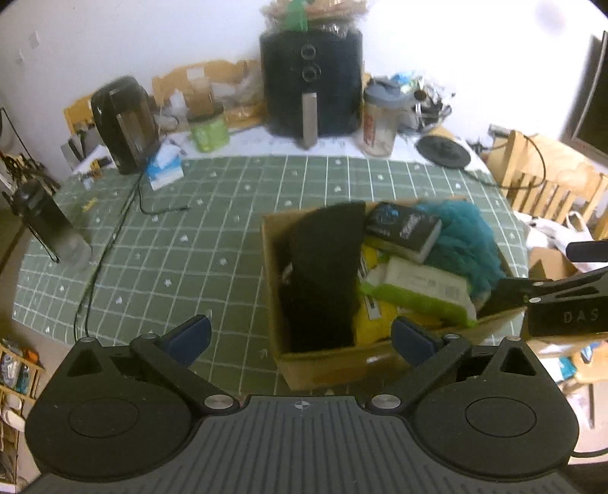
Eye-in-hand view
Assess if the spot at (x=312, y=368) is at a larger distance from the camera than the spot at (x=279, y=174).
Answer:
No
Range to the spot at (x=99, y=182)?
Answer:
25.4 inches
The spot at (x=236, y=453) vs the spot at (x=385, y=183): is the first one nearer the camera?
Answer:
Yes
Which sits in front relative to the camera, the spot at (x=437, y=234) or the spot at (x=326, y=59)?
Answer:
The spot at (x=437, y=234)
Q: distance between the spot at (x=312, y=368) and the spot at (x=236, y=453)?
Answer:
8.2 inches
